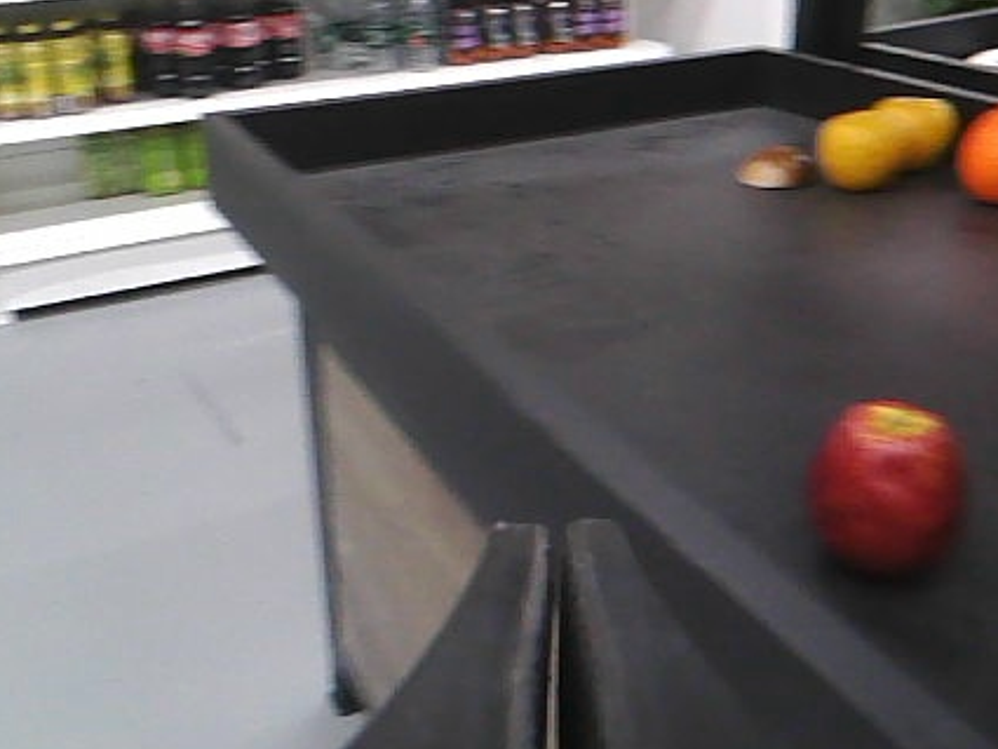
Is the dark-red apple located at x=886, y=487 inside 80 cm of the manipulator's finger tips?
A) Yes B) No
A
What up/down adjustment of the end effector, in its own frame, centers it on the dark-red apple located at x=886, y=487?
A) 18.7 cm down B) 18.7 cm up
A
